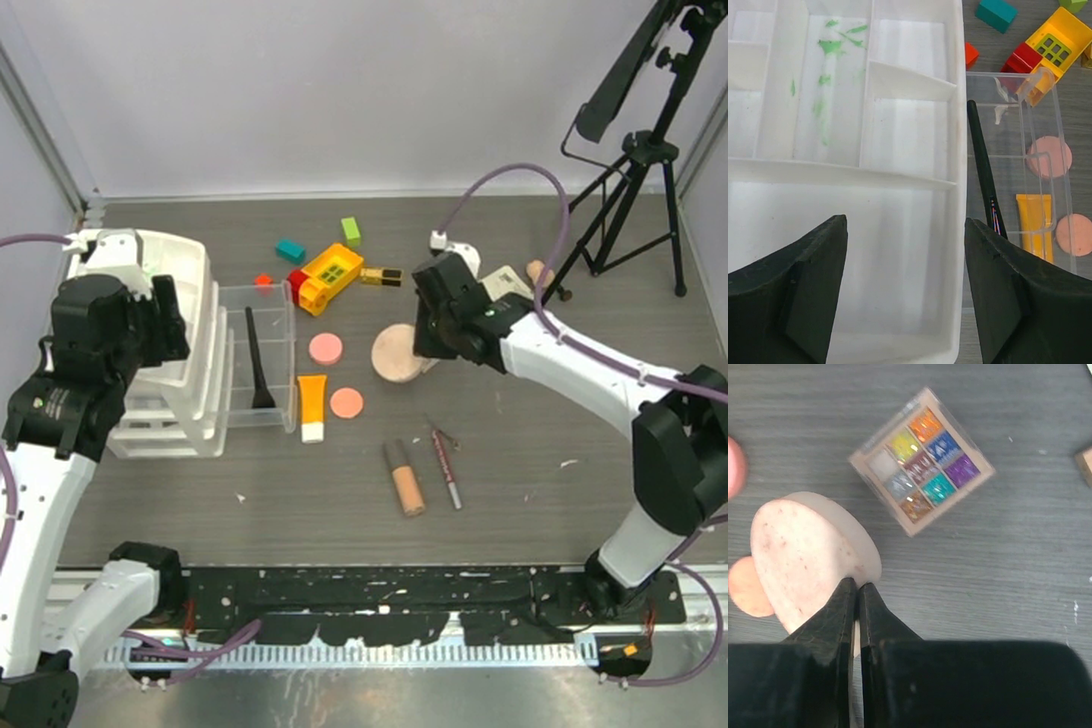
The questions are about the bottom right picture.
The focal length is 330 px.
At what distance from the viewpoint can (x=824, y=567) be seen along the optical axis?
0.143 metres

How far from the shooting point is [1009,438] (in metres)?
0.226

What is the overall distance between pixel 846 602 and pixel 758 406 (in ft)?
0.661

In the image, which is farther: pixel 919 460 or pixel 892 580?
pixel 892 580

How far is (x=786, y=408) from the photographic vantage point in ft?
0.773

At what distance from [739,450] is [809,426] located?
5.9 cm

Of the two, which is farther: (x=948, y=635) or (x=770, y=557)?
(x=948, y=635)

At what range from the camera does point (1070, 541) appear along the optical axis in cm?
23.4

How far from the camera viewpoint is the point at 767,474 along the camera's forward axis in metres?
0.246

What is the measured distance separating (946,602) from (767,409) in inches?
7.85

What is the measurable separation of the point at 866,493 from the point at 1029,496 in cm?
11.2

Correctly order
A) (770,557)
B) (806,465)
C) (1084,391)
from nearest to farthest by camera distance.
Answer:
(770,557) < (1084,391) < (806,465)

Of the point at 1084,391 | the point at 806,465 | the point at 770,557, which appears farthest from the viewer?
the point at 806,465

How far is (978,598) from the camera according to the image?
0.812 feet

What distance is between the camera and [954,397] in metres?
0.224

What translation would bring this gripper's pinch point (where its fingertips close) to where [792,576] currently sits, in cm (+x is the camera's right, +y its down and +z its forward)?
(-3.4, -0.5, 1.0)

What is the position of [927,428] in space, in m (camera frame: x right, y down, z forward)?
(0.011, -0.079, 0.225)

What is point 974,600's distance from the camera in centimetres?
24.8

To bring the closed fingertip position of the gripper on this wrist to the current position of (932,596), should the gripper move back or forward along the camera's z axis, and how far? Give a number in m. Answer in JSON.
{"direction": "forward", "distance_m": 0.103}

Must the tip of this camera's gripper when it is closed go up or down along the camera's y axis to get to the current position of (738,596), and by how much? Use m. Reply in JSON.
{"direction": "down", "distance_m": 0.023}

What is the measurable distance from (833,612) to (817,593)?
0.054m

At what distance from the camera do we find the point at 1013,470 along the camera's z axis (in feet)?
0.753

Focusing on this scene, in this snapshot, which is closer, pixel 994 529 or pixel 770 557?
pixel 770 557

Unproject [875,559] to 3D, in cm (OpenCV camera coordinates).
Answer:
(-1.6, 0.6, 14.8)

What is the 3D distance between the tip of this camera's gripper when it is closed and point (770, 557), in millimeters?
53

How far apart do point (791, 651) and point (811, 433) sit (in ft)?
0.766

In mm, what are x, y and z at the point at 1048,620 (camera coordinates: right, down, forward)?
(96, 52, 245)
